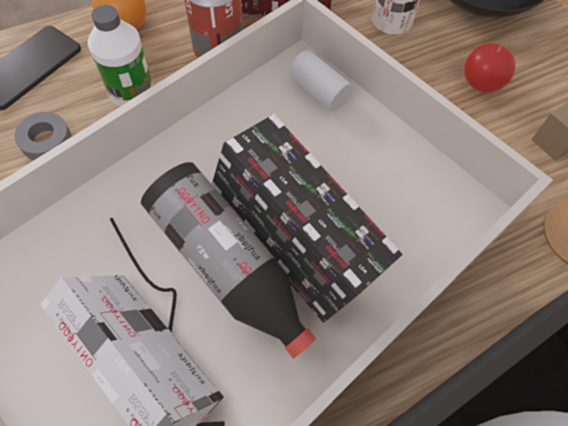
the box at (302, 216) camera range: 48 cm
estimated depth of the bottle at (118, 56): 63 cm
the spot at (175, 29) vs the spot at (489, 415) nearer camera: The spot at (489, 415)
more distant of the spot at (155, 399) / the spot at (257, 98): The spot at (257, 98)
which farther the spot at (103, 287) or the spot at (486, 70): The spot at (486, 70)
